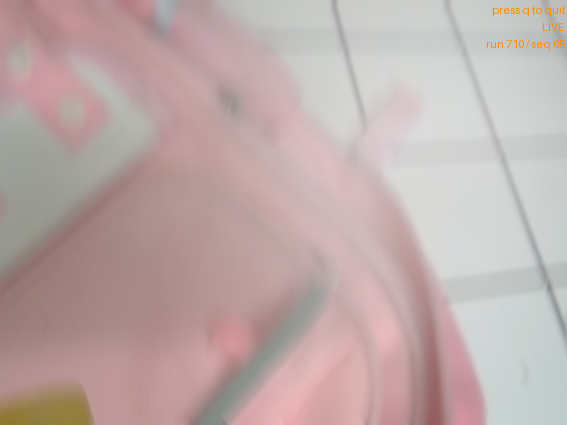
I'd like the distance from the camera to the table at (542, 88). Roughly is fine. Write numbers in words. forty-three centimetres
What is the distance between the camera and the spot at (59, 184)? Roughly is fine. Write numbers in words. twenty-four centimetres
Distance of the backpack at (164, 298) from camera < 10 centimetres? no
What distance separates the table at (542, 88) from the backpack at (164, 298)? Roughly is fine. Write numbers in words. thirty-five centimetres
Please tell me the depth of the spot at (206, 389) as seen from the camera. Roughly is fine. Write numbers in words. twenty-two centimetres
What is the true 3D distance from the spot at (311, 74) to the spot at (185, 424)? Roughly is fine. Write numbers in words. twenty-six centimetres
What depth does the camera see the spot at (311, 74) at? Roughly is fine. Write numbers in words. forty centimetres
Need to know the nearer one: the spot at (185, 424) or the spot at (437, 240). the spot at (185, 424)
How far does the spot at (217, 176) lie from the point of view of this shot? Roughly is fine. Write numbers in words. twenty-five centimetres
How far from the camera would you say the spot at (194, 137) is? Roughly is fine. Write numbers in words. twenty-six centimetres
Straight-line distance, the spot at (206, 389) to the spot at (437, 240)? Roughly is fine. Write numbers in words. twenty centimetres
